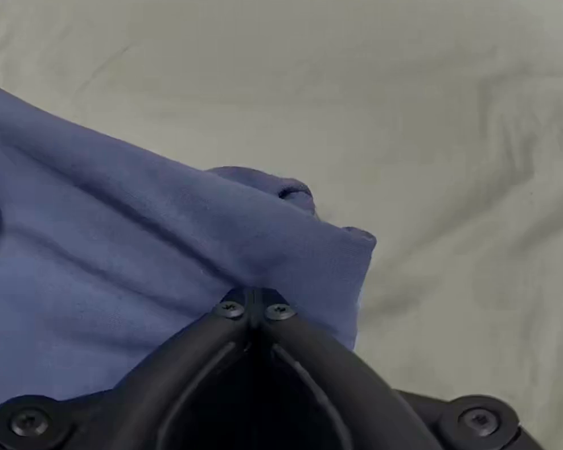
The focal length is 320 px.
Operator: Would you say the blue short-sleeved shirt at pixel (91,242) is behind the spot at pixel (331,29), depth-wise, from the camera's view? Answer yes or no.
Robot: No.
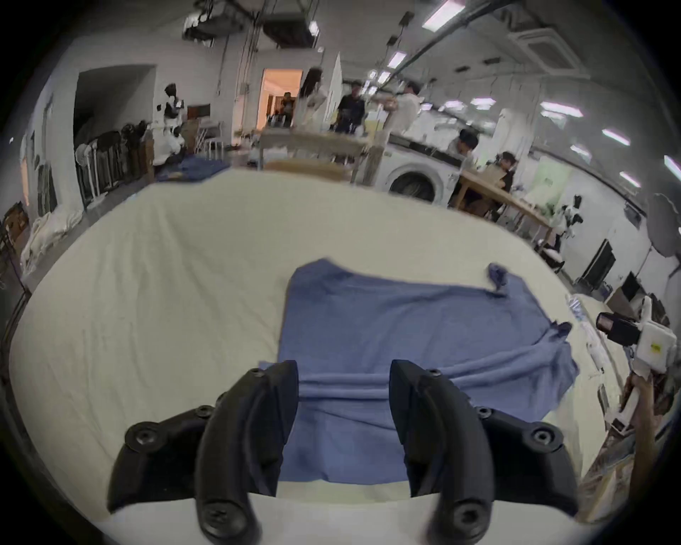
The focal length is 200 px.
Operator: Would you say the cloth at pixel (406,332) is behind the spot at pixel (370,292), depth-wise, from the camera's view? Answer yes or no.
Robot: No.
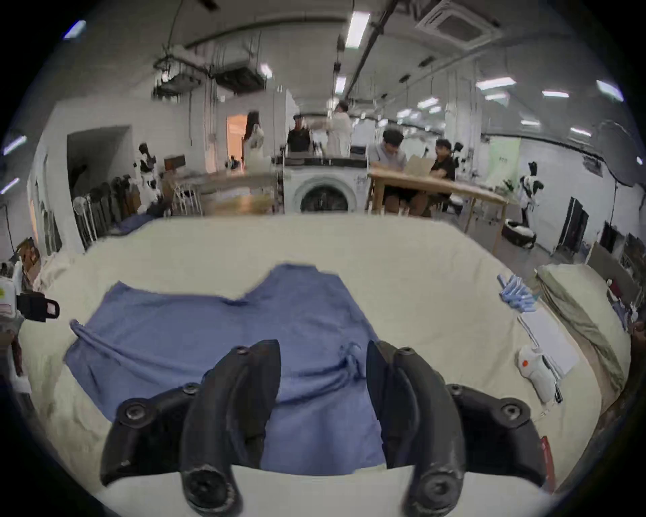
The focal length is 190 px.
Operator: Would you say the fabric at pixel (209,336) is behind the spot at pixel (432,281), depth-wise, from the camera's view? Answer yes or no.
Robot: No.
